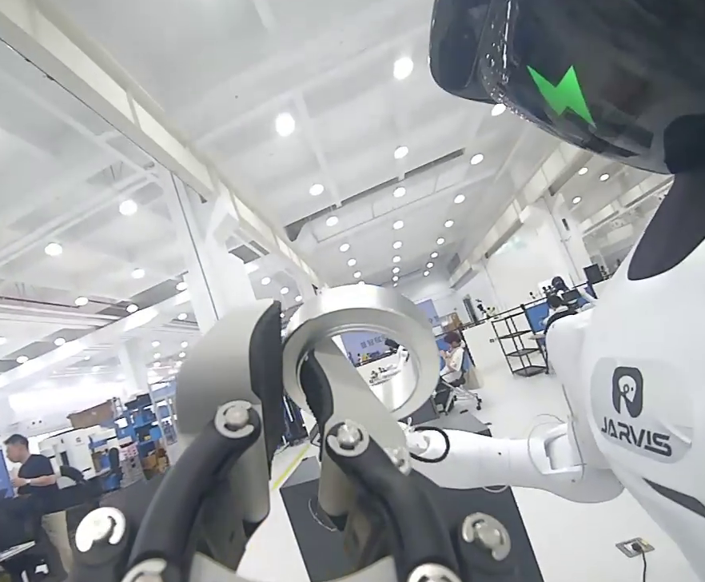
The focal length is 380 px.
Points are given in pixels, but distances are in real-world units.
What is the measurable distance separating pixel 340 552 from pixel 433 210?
741.7cm

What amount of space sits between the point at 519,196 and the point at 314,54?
17.614 feet

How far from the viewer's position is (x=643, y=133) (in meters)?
0.287

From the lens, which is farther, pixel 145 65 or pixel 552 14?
pixel 145 65

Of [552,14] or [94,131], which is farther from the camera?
[94,131]

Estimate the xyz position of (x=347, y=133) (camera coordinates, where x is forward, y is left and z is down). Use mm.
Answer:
(5364, 82, -2078)

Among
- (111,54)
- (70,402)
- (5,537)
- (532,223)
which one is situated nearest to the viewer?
(5,537)

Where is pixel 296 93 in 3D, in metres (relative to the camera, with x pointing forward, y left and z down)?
(4.277, 0.607, -2.109)

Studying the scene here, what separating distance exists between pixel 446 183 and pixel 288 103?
4.232 metres

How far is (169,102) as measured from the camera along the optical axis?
3696mm

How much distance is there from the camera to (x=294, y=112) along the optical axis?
14.972ft

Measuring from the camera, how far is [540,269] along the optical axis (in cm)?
751.9

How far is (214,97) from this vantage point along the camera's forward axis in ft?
12.773

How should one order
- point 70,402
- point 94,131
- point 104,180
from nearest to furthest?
point 94,131, point 104,180, point 70,402

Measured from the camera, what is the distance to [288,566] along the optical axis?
2.498 m

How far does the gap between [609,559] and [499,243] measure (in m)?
6.842

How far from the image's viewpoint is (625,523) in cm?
199.2

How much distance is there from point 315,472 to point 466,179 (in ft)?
24.480

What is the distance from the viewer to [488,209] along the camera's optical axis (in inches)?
324.28

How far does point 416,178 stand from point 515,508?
21.973ft

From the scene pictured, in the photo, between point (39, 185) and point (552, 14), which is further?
point (39, 185)

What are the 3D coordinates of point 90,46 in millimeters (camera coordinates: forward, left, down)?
(2859, 2035, -1941)

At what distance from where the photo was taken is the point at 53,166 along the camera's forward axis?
3.642 metres
